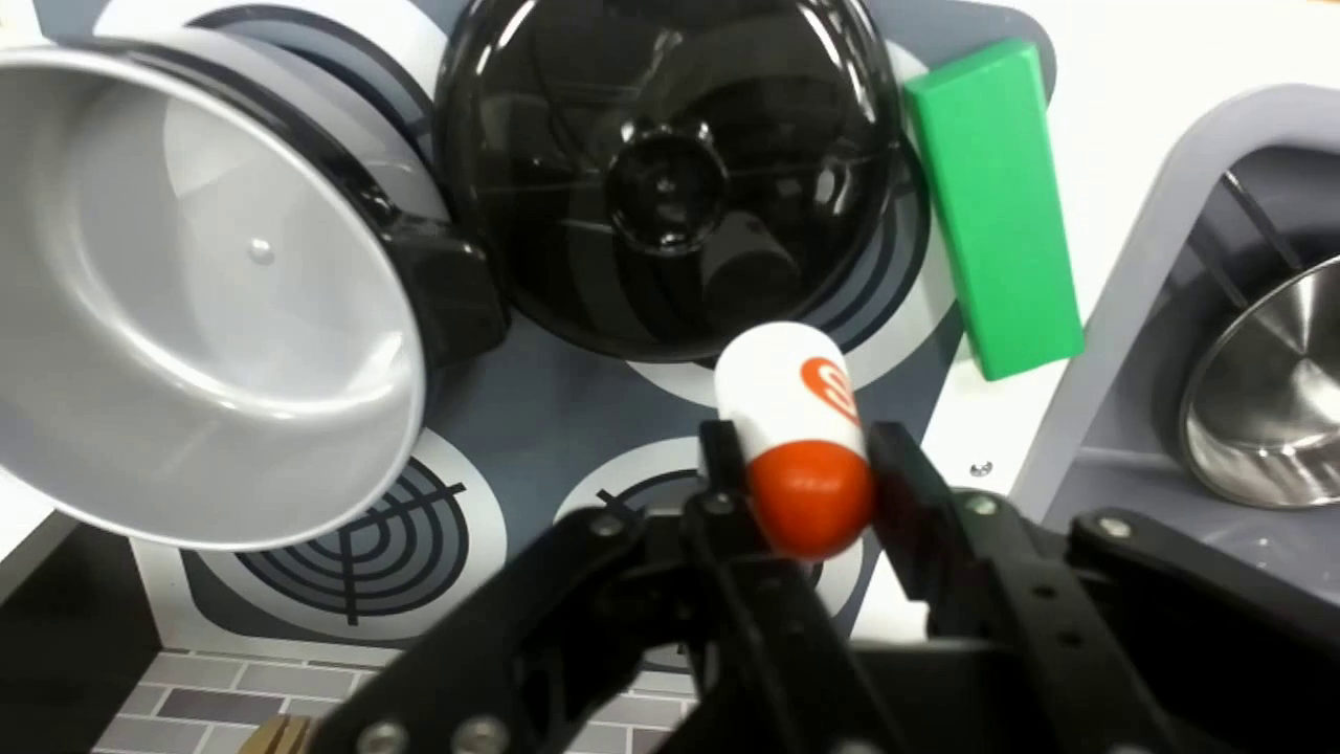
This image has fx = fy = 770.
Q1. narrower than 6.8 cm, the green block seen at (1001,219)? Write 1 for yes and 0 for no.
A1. 1

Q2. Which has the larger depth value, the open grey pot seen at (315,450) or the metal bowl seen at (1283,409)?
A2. Of the two, the open grey pot seen at (315,450) and the metal bowl seen at (1283,409), the farther is the metal bowl.

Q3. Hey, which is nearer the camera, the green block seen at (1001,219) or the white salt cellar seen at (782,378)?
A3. Between the green block seen at (1001,219) and the white salt cellar seen at (782,378), the lens is nearest to the white salt cellar.

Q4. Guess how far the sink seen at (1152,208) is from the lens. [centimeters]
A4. The sink seen at (1152,208) is at a depth of 21.6 cm.

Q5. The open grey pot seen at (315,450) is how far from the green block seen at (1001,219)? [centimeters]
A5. In the real scene, the green block seen at (1001,219) and the open grey pot seen at (315,450) are separated by 20.8 cm, point to point.

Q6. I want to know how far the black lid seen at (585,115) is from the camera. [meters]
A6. The black lid seen at (585,115) is at a depth of 0.194 m.

